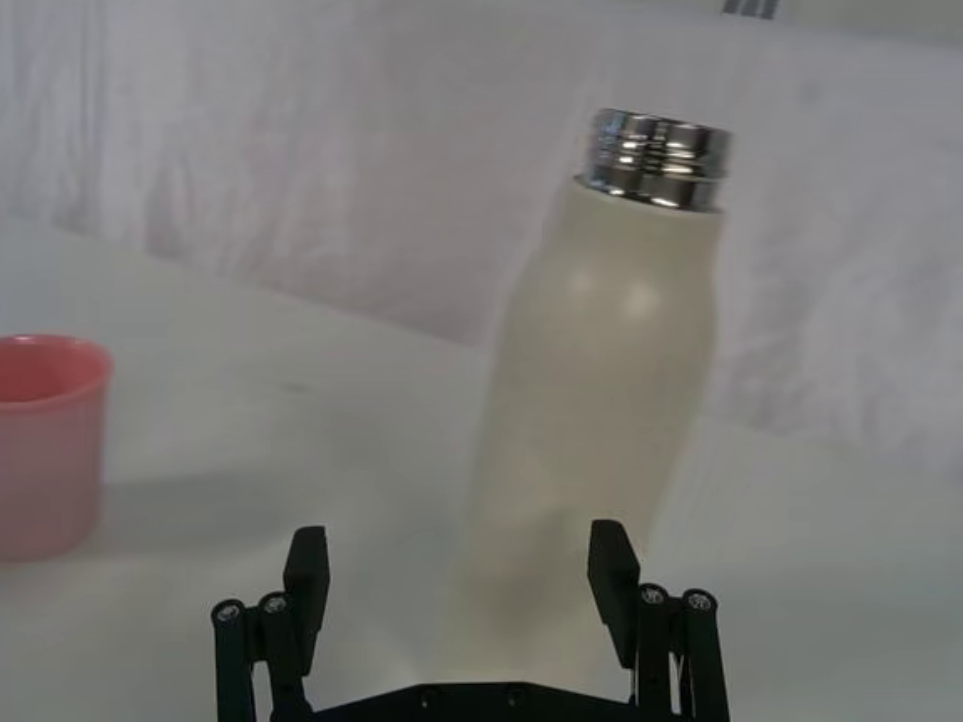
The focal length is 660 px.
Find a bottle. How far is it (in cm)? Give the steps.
Location: (607, 325)
Edge pixels: (490, 385), (687, 424)
Apparent span = √((687 - 490)² + (424 - 385)²) = 201 px
Real span ≈ 6.2 cm
Depth = focal length · real span / apparent span = 660 · 6.2 / 201 = 20.4 cm
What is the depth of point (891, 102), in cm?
49.6
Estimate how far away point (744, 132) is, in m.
0.531
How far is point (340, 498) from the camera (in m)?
0.365
